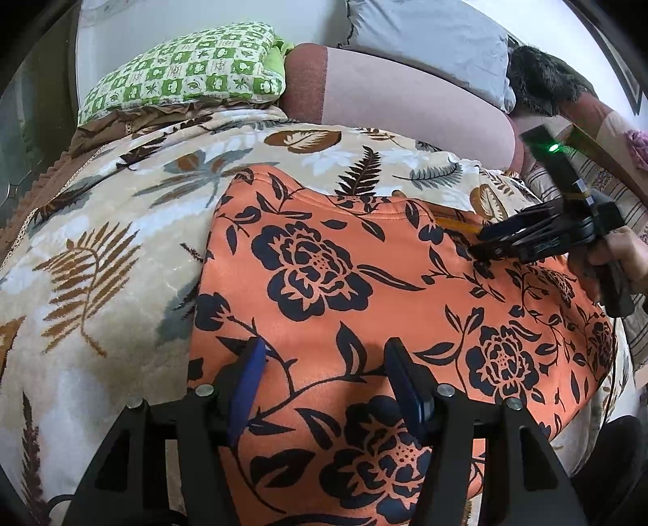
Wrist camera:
3D dist the point at column 157, row 391 to the point at column 255, row 317 - 7 cm
the point at column 392, row 212 depth estimate - 22 cm
range offset the point at column 184, row 204 behind the point at column 255, row 317 - 9 cm
depth reading for the point at column 282, row 153 - 33 cm
camera range to the point at column 157, row 391 - 11 cm
the point at column 217, row 406 depth from viewpoint - 7 cm
range to the point at column 338, row 423 - 10 cm
